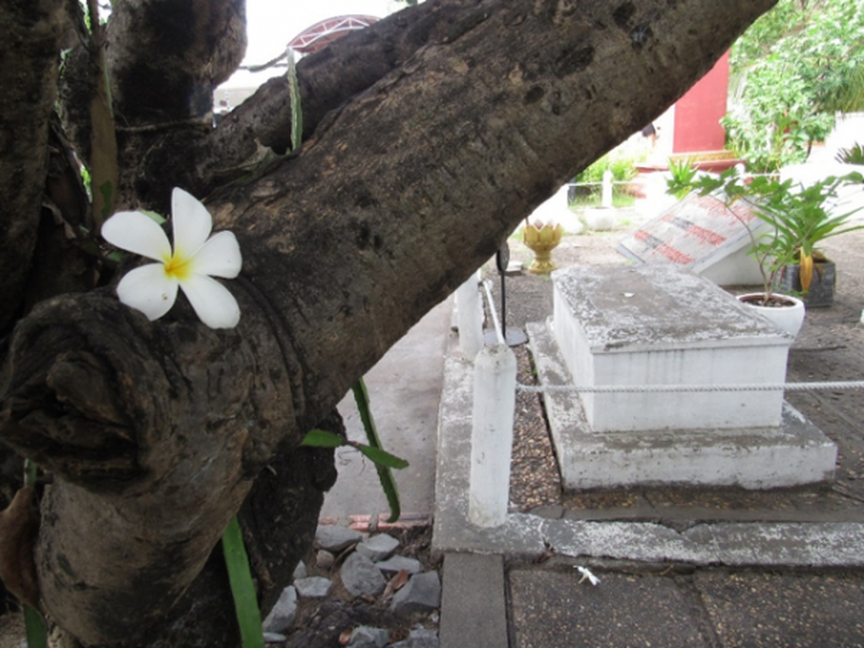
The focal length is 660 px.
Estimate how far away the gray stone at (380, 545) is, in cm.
289.1
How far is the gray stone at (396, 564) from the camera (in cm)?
276.4
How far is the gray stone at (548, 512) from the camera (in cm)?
300.2
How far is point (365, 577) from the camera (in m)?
2.693
